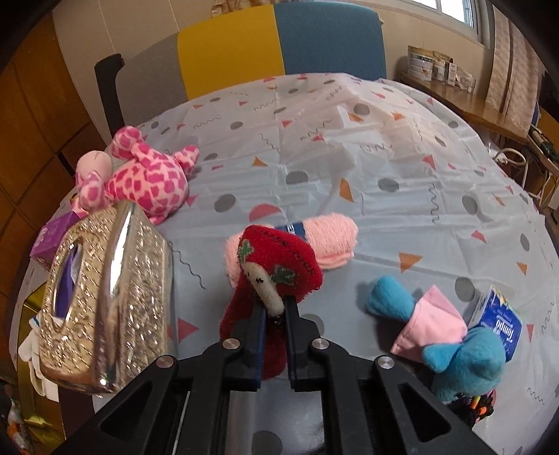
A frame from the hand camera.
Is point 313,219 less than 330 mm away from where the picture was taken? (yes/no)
Yes
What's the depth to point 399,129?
272 mm
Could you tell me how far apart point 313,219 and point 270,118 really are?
318 mm
